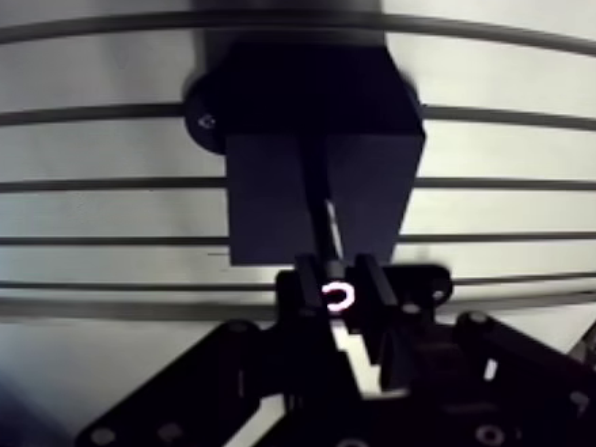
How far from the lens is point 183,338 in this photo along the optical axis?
1.278 ft

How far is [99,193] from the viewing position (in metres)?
0.287

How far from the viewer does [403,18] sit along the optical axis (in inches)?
9.00

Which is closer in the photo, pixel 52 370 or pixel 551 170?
pixel 551 170

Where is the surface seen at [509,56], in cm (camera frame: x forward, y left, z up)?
(24.0, -10.9, 8.4)

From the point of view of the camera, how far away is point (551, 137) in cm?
28.2

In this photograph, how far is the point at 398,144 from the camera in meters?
0.189

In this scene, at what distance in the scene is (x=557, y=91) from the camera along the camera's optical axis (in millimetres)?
257

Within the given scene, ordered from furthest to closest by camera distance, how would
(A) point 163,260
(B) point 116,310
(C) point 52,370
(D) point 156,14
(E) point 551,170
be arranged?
(C) point 52,370 > (B) point 116,310 > (A) point 163,260 > (E) point 551,170 > (D) point 156,14

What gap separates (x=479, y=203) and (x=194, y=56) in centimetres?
19.6

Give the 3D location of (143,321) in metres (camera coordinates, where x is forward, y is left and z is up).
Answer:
(0.370, 0.114, -0.073)

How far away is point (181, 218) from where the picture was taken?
0.308 meters

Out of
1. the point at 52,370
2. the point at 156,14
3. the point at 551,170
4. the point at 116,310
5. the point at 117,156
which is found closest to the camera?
the point at 156,14

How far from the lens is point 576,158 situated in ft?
0.965

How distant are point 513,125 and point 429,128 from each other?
0.170 ft

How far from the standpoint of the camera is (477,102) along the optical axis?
260mm

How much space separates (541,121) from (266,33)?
0.166 metres

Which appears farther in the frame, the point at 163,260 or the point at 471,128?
the point at 163,260

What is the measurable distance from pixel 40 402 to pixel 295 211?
1.385 ft

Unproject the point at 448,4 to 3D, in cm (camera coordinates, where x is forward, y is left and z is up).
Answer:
(21.8, -7.1, 10.0)

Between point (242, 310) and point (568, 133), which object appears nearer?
point (568, 133)

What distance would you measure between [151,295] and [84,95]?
0.566 feet

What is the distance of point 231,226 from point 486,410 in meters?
0.142
